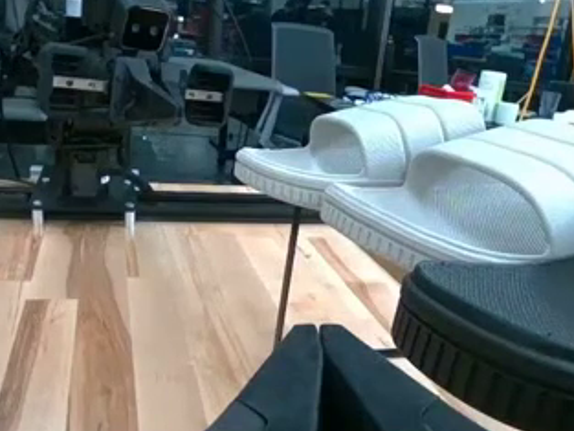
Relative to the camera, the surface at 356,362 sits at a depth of 8.7 centimetres.
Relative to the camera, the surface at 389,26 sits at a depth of 423.7 centimetres.
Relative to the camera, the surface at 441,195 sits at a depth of 26.1 centimetres.
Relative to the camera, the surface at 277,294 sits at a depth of 57.9 centimetres.
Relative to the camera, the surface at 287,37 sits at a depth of 355.4 centimetres.
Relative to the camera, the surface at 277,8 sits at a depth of 404.1 centimetres.
